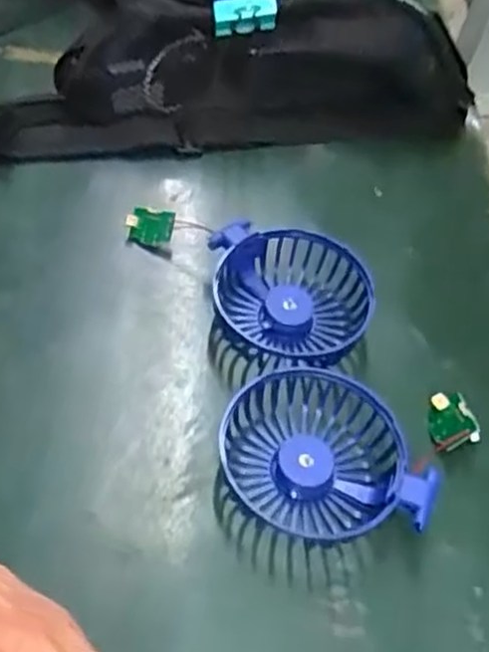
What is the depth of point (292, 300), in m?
0.42
